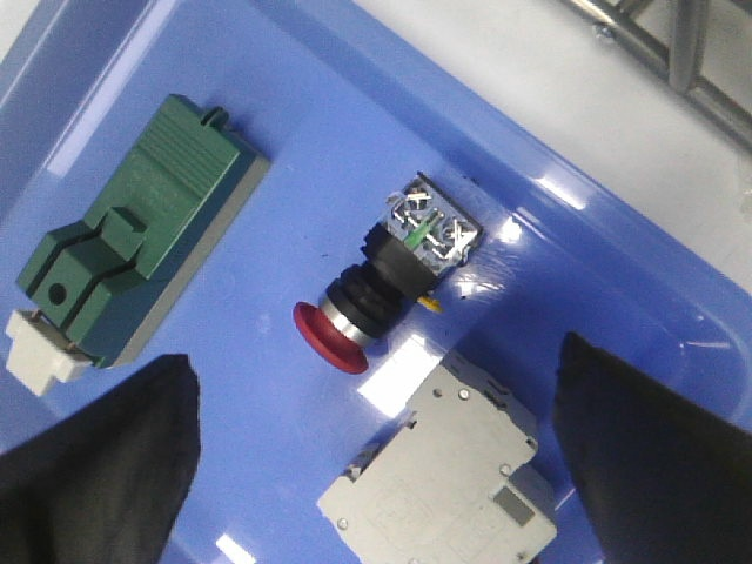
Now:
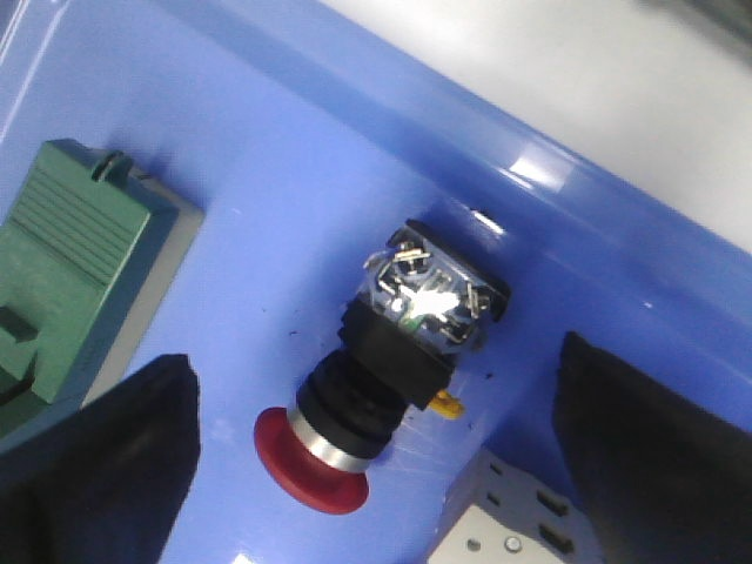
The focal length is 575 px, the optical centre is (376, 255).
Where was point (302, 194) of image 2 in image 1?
[344, 154]
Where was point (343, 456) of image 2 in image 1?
[357, 331]
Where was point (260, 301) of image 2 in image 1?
[303, 230]
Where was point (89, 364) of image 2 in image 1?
[177, 258]
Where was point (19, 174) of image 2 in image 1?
[134, 119]
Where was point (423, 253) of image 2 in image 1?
[426, 195]
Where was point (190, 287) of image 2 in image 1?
[253, 215]
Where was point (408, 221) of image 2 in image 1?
[418, 172]
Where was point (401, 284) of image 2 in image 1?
[409, 217]
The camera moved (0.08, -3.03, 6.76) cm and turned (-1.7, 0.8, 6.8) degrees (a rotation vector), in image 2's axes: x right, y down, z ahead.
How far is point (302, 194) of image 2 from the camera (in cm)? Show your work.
Match in image 1: (344, 154)
Lens distortion: small
With the camera's turn undone = (344, 154) rotated by (1.7, -0.8, -6.8) degrees = (323, 141)
Disparity in y = 141 - 194 = -53 px
Pixels from centre = 141 - 255 = -114 px
Depth = (focal length * move down - pixels from centre * move ahead) / disparity = (575 * (-3.03) - (-114) * 6.76) / (-53) = (-1742.25 - (-770.64)) / (-53) = -971.61 / (-53) = 18.3 cm
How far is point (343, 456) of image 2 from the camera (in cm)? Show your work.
Match in image 1: (357, 331)
Lens distortion: small
With the camera's turn undone = (357, 331) rotated by (1.7, -0.8, -6.8) degrees = (357, 316)
Disparity in y = 316 - 456 = -140 px
Pixels from centre = 316 - 255 = 61 px
Depth = (focal length * move down - pixels from centre * move ahead) / disparity = (575 * (-3.03) - 61 * 6.76) / (-140) = (-1742.25 - 412.36) / (-140) = -2154.61 / (-140) = 15.4 cm
